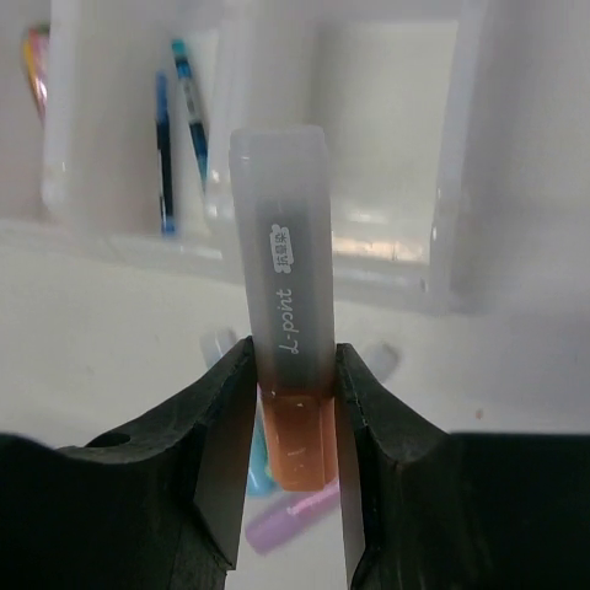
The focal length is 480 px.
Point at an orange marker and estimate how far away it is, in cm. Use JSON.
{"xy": [277, 166], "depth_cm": 11.1}
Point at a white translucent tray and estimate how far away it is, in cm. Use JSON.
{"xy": [379, 73], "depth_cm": 29.5}
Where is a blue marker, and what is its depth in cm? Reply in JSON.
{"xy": [178, 49], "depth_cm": 34.0}
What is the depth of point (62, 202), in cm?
29.4
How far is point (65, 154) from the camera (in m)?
0.289
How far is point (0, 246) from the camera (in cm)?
42.7
